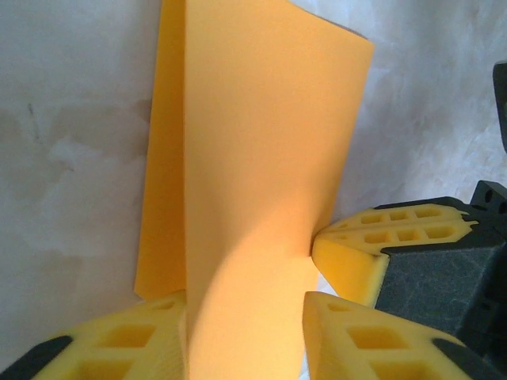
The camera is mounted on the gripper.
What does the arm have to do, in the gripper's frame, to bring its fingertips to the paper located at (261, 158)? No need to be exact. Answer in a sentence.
The move is 4 millimeters to the right, 33 millimeters up and 38 millimeters forward.
